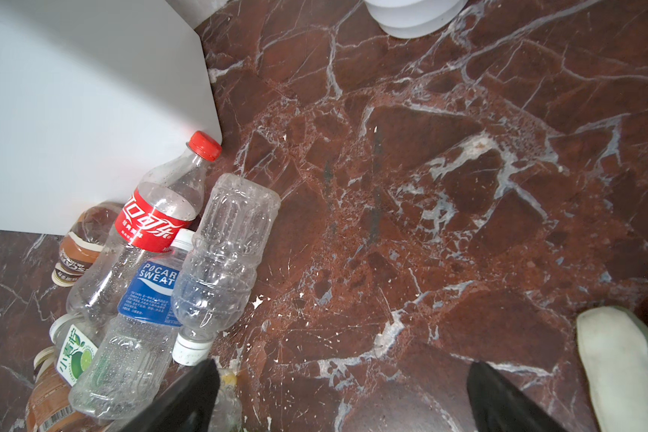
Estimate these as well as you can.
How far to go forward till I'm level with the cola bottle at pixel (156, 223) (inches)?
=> Something like 7.1 inches.
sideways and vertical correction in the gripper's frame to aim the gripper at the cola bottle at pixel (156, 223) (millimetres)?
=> It's 188 millimetres to the left and 28 millimetres down in the gripper's frame.
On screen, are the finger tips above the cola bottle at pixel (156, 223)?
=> No.
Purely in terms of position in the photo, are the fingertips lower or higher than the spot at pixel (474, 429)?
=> In the photo, the fingertips appear higher than the spot at pixel (474, 429).
